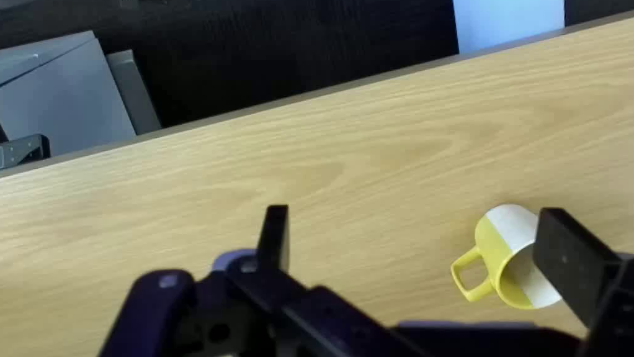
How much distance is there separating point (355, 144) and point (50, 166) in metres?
0.333

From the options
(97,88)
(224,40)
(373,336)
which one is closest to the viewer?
(373,336)

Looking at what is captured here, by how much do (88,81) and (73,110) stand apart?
0.128m

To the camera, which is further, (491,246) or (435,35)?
(435,35)

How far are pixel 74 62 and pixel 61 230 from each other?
27.79 inches

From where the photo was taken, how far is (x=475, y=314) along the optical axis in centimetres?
65.3

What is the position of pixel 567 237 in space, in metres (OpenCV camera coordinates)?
(0.077, 0.018, 0.138)

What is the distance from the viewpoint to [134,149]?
0.500 m

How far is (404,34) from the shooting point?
4.325 ft

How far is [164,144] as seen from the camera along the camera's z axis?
1.640ft

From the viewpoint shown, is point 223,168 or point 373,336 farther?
point 223,168

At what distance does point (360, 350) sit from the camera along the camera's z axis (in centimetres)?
8.1

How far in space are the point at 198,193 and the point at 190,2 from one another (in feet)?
2.896

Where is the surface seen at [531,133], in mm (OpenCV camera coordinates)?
(254, -53, 531)

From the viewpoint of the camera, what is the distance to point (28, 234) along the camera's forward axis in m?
0.534

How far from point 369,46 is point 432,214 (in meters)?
0.871

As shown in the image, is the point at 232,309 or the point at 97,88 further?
the point at 97,88

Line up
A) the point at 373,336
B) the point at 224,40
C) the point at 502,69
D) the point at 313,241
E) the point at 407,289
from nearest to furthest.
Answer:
1. the point at 373,336
2. the point at 502,69
3. the point at 313,241
4. the point at 407,289
5. the point at 224,40

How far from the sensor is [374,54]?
1339 mm

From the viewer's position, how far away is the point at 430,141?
524mm

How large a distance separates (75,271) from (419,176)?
1.405 feet

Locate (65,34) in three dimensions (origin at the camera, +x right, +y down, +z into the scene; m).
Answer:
(-0.678, -0.389, 1.244)

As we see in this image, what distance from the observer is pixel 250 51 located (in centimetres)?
130.2
